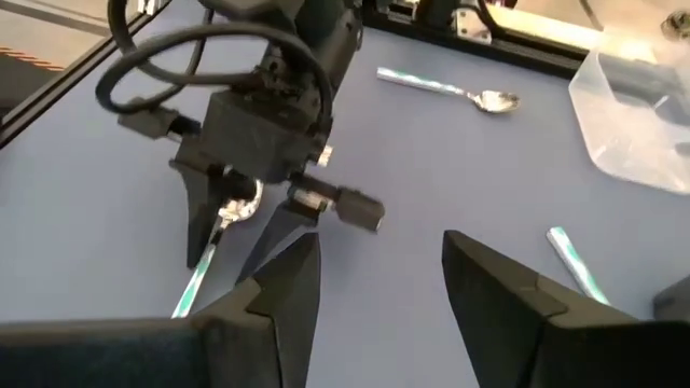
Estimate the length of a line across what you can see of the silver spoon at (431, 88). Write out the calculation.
True span ≈ 17.2 cm
Edges: (381, 79), (517, 106)
Span in the image = √((517 - 381)² + (106 - 79)²) = 139 px
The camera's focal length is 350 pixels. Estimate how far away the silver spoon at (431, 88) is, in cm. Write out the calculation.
Distance = focal length × true span / span in the image = 350 × 17.2 / 139 = 43.3 cm
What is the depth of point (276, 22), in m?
0.171
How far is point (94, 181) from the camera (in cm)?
29.9
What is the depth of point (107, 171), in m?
0.307
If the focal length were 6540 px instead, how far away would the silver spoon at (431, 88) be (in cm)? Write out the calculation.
Distance = focal length × true span / span in the image = 6540 × 17.2 / 139 = 809.3 cm
